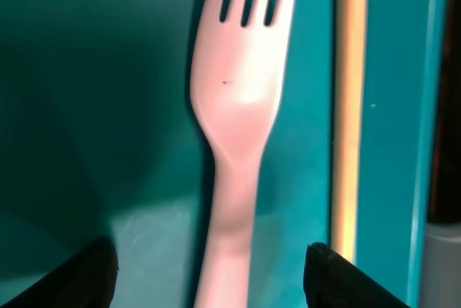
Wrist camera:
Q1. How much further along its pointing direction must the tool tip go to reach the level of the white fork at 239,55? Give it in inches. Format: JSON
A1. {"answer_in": 0.6}

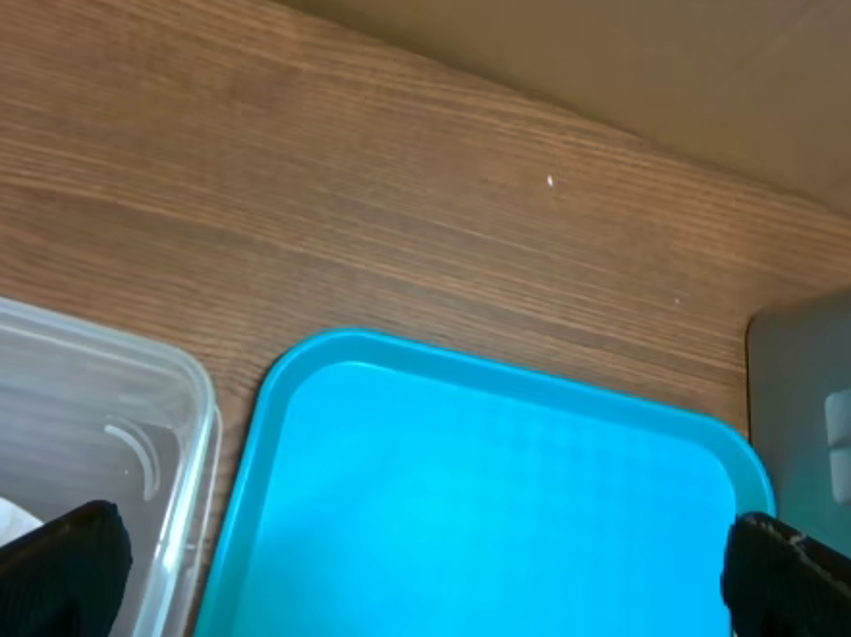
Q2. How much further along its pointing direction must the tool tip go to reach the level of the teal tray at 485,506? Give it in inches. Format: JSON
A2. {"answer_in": 7.2}

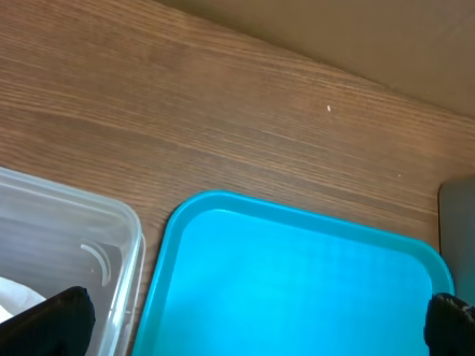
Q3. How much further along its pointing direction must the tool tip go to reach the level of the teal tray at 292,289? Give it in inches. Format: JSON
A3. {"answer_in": 7.2}

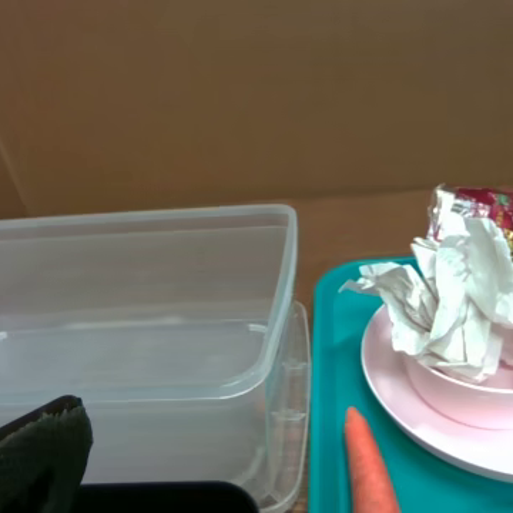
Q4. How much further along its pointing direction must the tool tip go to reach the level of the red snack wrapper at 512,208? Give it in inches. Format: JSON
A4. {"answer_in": 8.4}

